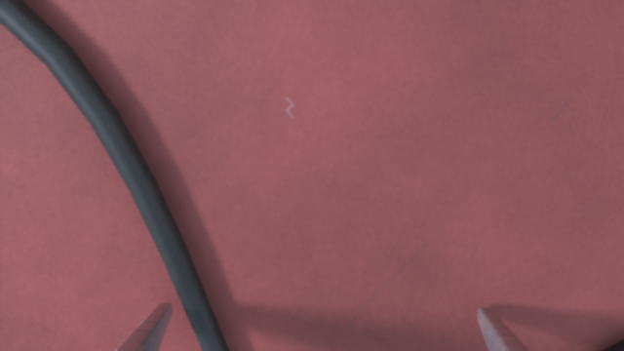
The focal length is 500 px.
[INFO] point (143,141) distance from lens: 4.8 inches
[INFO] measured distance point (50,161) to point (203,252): 1.7 inches
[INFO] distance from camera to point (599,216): 4.9 inches
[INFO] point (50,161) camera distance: 4.9 inches
